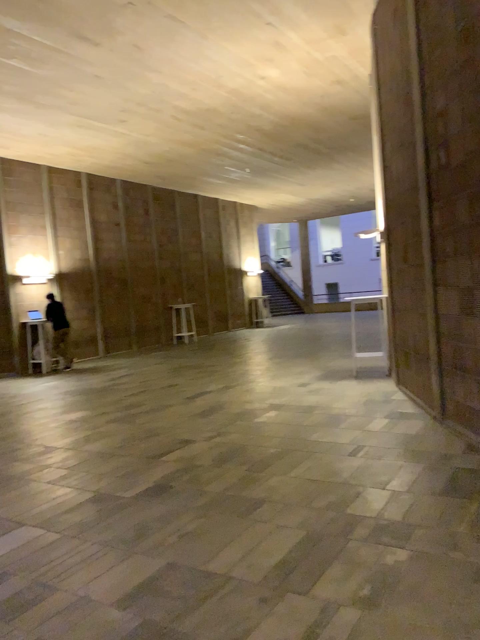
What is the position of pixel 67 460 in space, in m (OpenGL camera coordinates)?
(-1.55, -1.33, -4.81)

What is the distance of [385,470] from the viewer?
13.0 ft

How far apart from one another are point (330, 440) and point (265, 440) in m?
0.60

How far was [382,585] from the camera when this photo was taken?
2494mm

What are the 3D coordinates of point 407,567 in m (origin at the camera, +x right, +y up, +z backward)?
(0.83, -1.25, -2.62)

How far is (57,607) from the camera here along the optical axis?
8.31 ft

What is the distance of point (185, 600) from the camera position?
2.51 m

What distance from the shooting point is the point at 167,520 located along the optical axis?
11.2 feet

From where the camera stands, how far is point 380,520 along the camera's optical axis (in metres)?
3.15

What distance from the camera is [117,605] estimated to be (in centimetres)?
252

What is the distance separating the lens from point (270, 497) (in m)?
3.63

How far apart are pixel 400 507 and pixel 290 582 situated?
1.05 metres

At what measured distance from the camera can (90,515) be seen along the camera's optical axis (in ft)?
11.8

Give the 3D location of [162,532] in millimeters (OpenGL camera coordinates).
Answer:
(-465, -1336, -3244)
